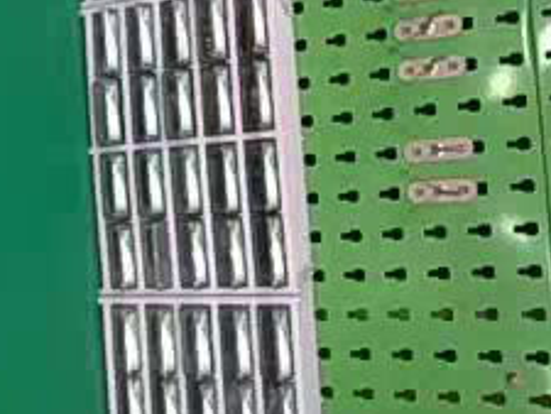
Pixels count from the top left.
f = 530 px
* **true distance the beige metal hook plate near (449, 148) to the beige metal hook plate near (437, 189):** 52 millimeters
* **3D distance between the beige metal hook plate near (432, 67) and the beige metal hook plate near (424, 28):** 49 millimeters
